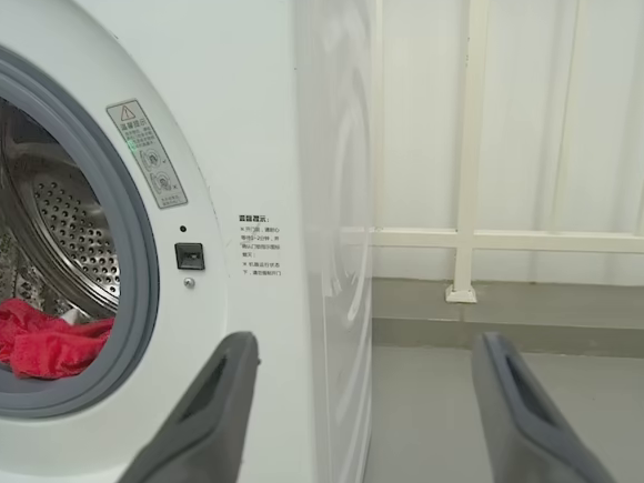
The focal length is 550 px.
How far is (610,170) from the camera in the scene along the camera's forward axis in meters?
1.286

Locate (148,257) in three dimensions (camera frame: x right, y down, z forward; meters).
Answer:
(-0.140, 0.013, 0.444)

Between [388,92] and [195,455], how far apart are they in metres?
1.352

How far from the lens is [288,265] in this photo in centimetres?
40.3

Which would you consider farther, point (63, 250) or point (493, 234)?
point (493, 234)

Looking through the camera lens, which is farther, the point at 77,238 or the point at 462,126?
the point at 462,126

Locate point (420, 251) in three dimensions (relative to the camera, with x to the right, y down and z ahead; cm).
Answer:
(25.7, 2.6, 144.6)

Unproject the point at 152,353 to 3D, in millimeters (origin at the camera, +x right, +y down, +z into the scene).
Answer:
(-148, 97, 470)

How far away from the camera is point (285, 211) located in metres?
0.392

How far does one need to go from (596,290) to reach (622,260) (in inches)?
3.91

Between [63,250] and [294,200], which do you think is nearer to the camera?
[294,200]

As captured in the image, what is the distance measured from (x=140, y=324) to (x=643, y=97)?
4.061 feet

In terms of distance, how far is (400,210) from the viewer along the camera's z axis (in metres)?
1.411

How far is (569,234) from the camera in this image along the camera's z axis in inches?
50.96

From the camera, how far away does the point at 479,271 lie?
1.446 meters

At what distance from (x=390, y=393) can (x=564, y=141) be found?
70.8 centimetres

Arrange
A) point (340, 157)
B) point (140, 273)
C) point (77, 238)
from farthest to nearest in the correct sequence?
point (77, 238), point (340, 157), point (140, 273)

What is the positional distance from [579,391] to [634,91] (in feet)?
2.274

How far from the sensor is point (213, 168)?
1.292 ft

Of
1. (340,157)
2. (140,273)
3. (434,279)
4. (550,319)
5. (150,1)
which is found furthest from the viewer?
(434,279)

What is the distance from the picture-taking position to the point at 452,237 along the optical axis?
4.423 feet

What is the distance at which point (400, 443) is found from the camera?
91.9cm

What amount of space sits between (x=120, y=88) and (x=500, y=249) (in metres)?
1.190
